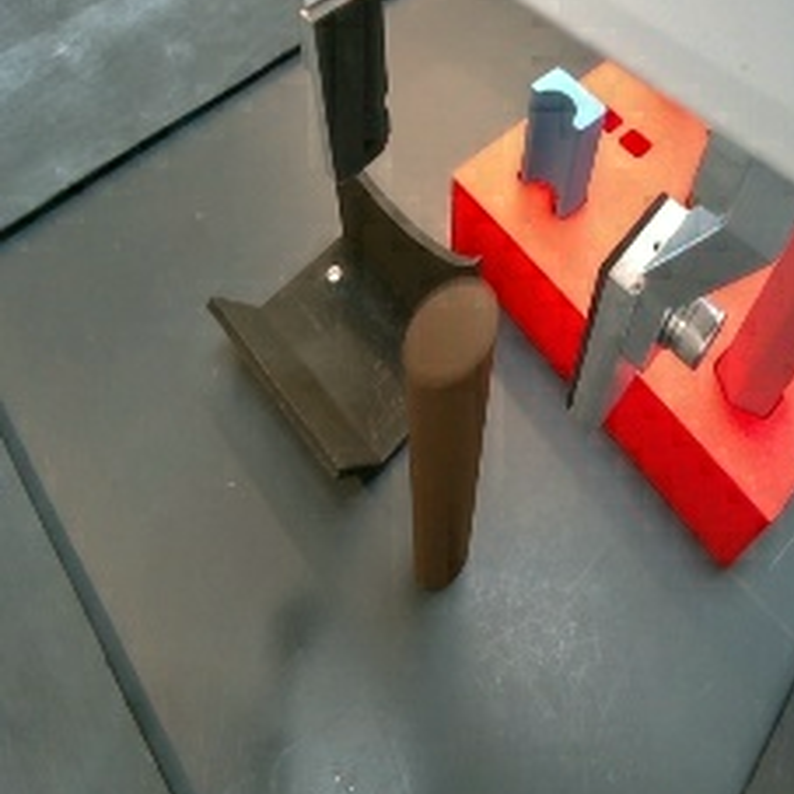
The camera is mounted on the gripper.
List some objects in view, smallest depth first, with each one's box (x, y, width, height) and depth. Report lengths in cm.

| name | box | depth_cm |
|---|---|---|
| brown cylindrical peg | [402, 276, 98, 315] | 16.9 |
| blue plastic peg | [521, 66, 84, 151] | 31.1 |
| red block | [451, 63, 256, 315] | 31.4 |
| black metal bracket | [210, 175, 269, 301] | 34.2 |

